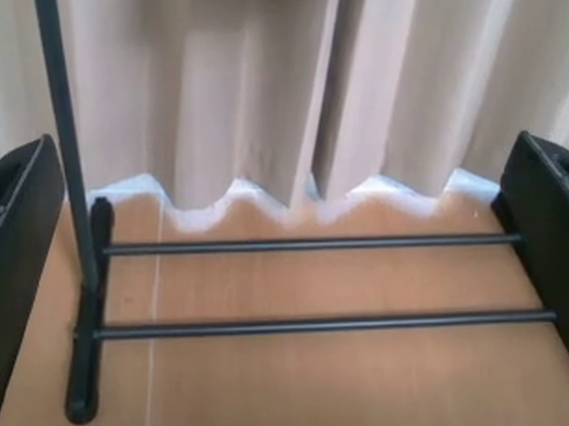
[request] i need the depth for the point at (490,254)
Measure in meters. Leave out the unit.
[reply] 1.113
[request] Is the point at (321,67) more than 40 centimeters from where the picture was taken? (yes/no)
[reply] yes
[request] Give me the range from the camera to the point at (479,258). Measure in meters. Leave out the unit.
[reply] 1.104
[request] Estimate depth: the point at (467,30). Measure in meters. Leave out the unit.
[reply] 0.921
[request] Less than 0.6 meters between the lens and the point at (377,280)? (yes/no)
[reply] no
